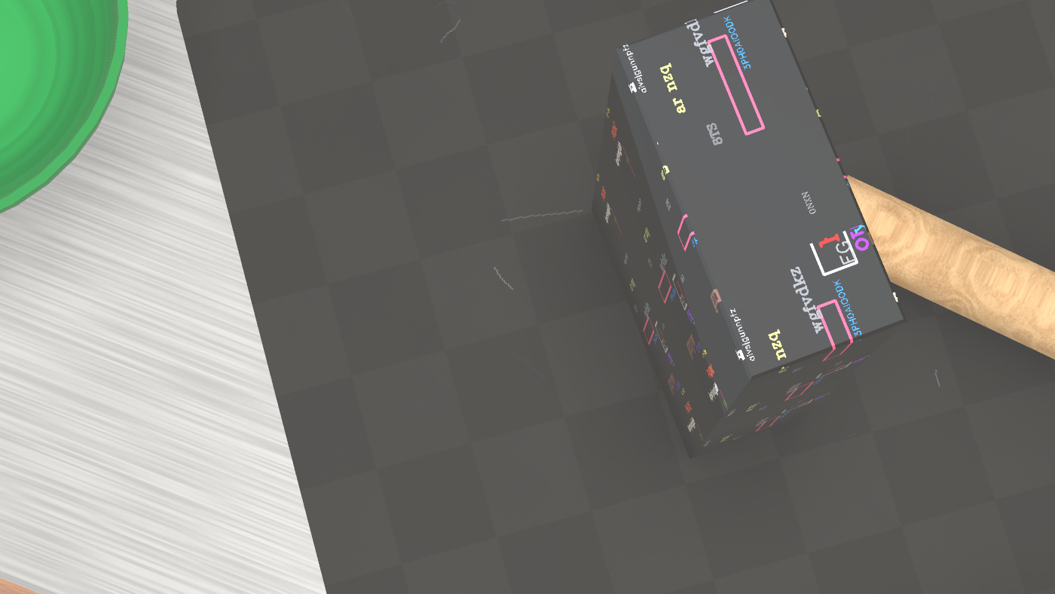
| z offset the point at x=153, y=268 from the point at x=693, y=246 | 167 millimeters |
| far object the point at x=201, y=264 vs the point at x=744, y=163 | The point at x=201, y=264 |
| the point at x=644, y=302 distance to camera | 593 millimeters |
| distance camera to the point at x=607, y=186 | 580 millimeters |
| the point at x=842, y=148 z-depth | 644 millimeters |
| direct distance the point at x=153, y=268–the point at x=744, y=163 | 240 millimeters |
